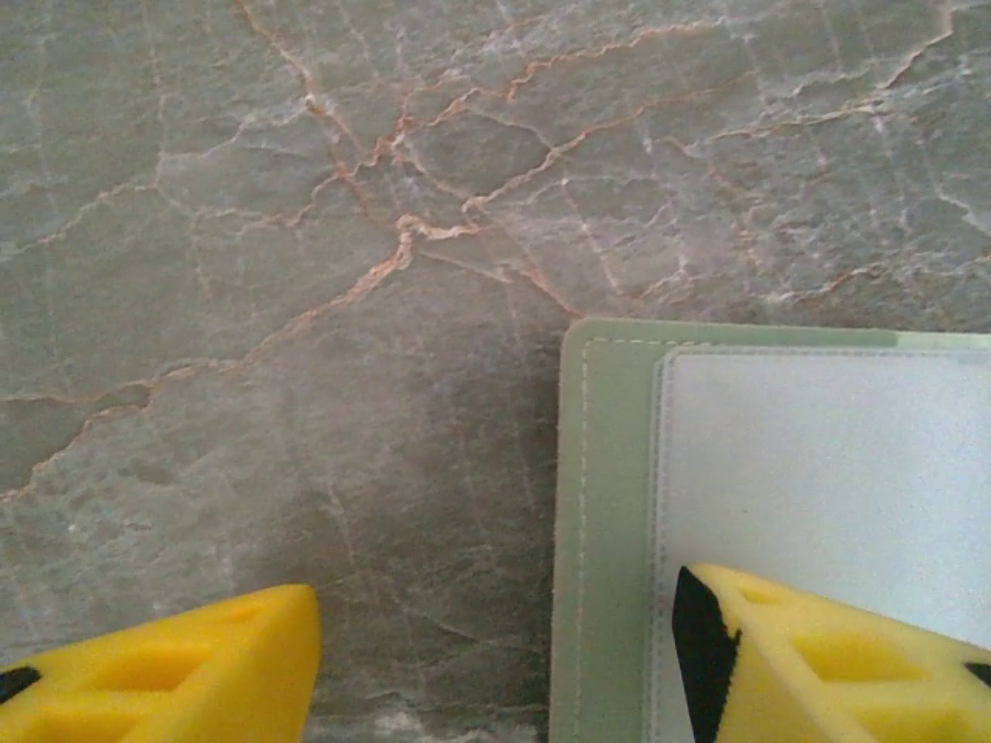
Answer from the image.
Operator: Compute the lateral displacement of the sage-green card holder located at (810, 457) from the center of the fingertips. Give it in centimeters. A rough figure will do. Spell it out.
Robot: five centimetres right
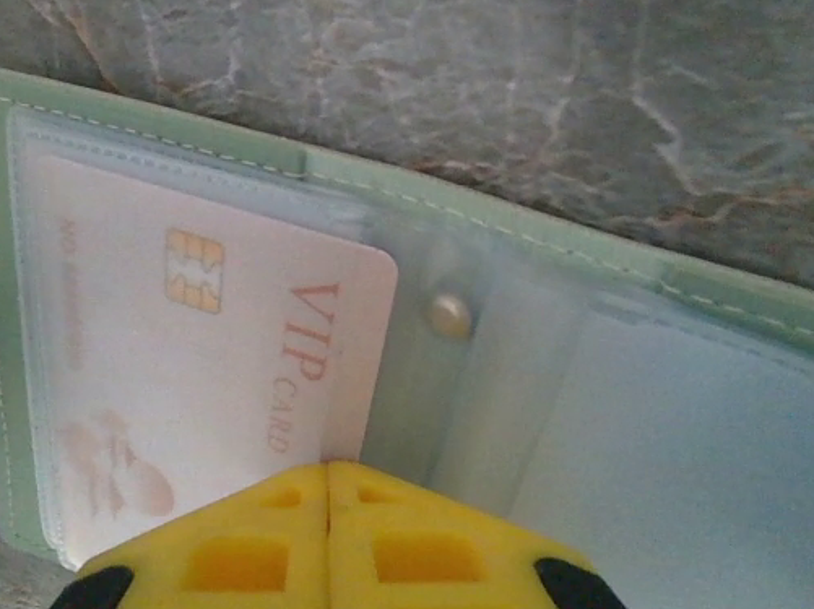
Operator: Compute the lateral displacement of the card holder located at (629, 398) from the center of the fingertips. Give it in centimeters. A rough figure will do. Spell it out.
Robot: four centimetres right
